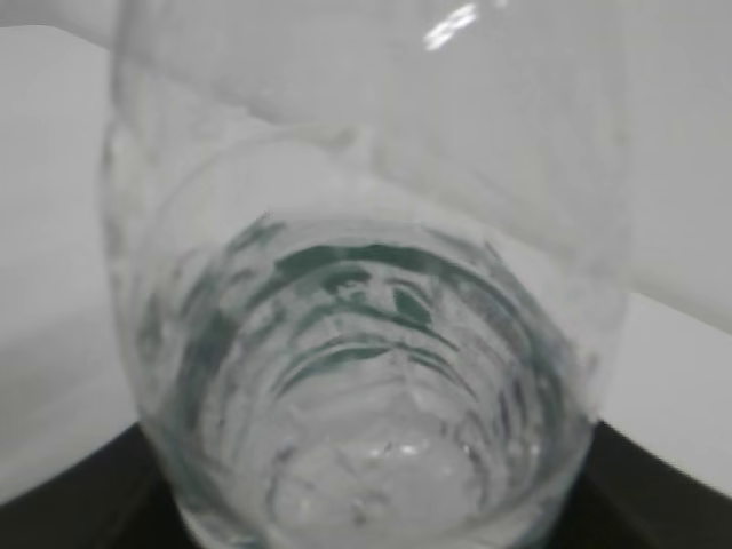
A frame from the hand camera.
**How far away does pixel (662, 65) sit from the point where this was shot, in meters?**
~0.350m.

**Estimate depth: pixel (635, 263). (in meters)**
~0.410m.

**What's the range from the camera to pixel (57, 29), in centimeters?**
~76.9cm.

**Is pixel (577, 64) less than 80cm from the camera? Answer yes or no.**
Yes.

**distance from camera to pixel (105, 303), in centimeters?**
~31.6cm.

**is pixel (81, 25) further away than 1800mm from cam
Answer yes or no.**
No.

